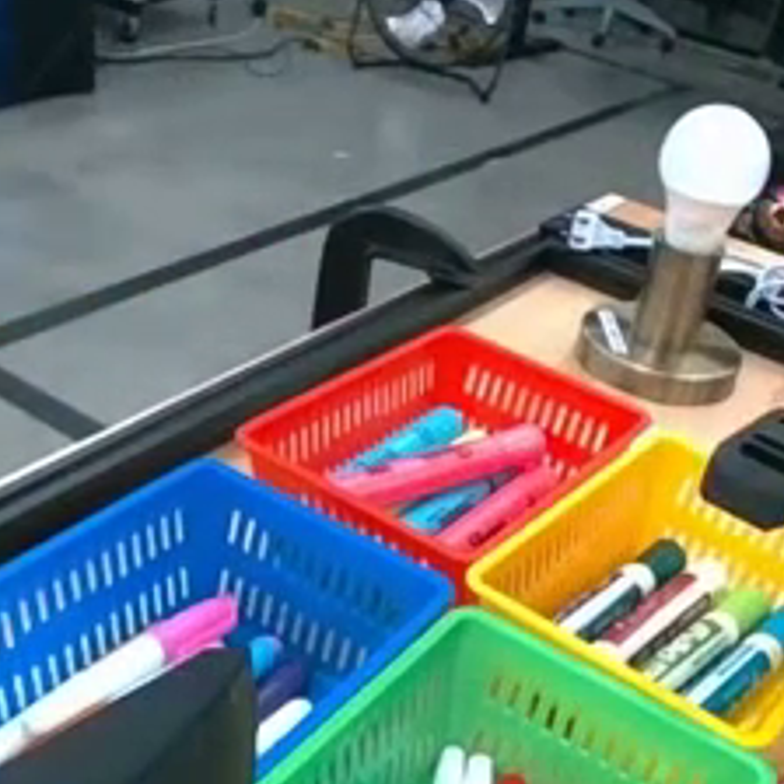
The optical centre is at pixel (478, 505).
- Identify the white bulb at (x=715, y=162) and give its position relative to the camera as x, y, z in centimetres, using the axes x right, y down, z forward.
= 12.8, -18.2, 60.4
